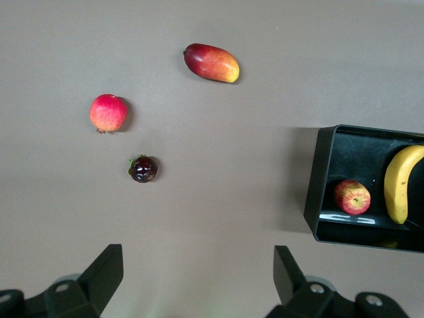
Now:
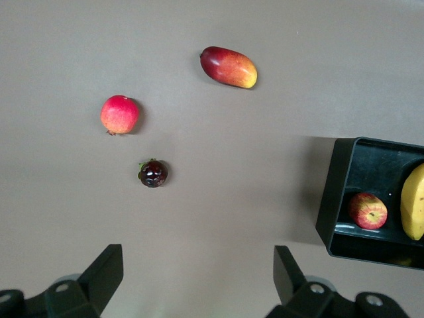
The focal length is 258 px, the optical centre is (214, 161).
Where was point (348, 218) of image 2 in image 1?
[333, 205]
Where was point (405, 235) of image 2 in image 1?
[389, 219]
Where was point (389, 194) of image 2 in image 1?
[373, 180]
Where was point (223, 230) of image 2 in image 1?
[214, 222]
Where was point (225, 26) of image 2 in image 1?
[207, 24]
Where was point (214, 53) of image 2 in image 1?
[196, 50]
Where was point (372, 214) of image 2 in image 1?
[356, 199]
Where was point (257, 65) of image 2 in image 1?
[239, 60]
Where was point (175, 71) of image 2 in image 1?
[161, 68]
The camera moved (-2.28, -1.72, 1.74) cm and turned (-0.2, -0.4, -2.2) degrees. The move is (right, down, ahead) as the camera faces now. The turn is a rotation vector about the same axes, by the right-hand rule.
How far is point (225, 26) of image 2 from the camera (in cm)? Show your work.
Same point in image 1: (207, 24)
Lens distortion: small
With the camera's turn undone = (207, 24) rotated by (0.2, 0.4, 2.2) degrees = (214, 23)
Shift in x = 214 - 225 = -11 px
Pixels from centre = 214 - 214 = 0 px
Depth = (focal length · move right - pixels from centre · move ahead) / shift = (258 · (-2.28) - 0 · 1.74) / (-11) = (-588.24 - 0) / (-11) = -588.24 / (-11) = 53.5 cm
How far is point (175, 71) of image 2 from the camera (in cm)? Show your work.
Same point in image 1: (161, 68)
Lens distortion: small
With the camera's turn undone = (161, 68) rotated by (0.2, 0.4, 2.2) degrees = (166, 65)
Shift in x = 166 - 175 = -9 px, too small to triangulate
Depth by eye ≈ 55.6 cm
